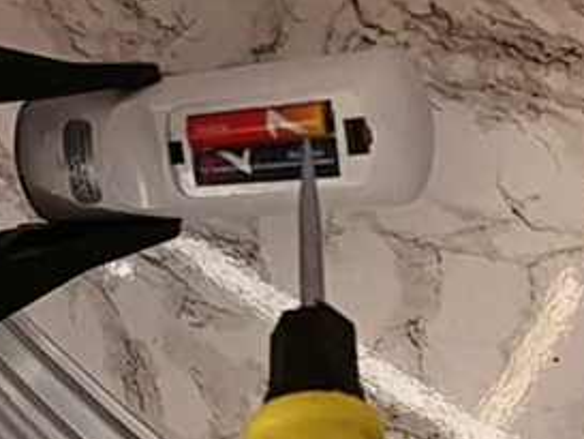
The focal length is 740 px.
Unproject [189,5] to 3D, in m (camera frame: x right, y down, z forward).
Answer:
(-0.054, -0.111, 0.372)

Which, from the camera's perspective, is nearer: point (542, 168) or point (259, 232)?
point (542, 168)

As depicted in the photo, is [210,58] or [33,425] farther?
[33,425]

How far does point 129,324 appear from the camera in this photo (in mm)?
395

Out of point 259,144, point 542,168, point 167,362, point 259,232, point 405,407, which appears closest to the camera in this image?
point 259,144

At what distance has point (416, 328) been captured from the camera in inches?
12.64

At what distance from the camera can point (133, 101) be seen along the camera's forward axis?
0.221 metres

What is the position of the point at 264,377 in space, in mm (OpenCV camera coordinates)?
(-13, 78, 357)

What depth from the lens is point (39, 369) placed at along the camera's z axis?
16.88 inches

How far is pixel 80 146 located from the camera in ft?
0.751

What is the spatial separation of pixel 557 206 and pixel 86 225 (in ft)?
0.605

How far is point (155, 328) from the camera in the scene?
38.7 centimetres

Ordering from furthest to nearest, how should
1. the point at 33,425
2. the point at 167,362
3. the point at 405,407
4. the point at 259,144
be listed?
the point at 33,425, the point at 167,362, the point at 405,407, the point at 259,144

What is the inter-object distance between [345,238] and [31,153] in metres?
0.152

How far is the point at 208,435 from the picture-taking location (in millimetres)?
373

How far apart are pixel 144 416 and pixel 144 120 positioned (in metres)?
0.225

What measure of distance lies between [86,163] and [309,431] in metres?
0.157

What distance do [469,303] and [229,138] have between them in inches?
5.84

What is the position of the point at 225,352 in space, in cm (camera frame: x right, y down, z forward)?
(-3.3, 6.7, 36.6)

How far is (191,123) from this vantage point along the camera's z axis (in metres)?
0.214

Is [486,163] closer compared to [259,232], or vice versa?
[486,163]

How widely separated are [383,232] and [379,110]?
13.5 centimetres

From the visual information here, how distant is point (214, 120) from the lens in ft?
0.695
